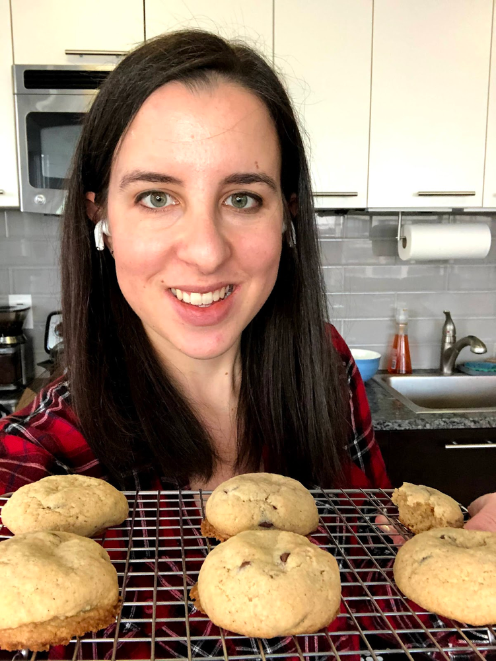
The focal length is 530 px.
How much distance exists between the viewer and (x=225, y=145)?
0.88 meters

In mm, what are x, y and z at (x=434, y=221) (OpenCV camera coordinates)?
(929, -540, 2627)

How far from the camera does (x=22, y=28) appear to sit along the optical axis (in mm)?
1994

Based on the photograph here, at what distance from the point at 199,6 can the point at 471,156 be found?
4.06ft

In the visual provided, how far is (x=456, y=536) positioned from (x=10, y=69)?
2.20 metres

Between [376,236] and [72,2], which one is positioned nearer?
[72,2]

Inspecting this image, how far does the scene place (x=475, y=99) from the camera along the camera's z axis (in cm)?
216

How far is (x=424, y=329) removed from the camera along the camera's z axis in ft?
8.80

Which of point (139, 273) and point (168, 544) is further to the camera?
point (139, 273)

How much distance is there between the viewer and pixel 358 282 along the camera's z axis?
2643mm

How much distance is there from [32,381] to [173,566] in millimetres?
2011

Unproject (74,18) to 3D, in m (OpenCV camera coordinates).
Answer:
(-0.66, -1.18, 1.99)

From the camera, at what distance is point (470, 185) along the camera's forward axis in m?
2.21

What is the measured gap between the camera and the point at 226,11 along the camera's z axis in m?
2.04

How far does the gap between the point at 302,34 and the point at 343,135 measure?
0.42m

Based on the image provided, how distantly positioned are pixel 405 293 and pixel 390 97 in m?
0.95

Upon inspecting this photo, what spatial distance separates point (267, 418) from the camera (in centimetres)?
115

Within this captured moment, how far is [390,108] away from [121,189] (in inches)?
62.6

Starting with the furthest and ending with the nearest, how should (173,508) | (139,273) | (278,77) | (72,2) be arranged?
(72,2)
(278,77)
(139,273)
(173,508)

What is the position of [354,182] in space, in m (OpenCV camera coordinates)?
(0.44, -0.61, 2.17)

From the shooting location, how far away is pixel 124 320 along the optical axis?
1.11m

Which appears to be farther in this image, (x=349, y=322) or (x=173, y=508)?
(x=349, y=322)

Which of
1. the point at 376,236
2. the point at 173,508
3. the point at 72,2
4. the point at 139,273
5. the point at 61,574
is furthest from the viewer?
the point at 376,236
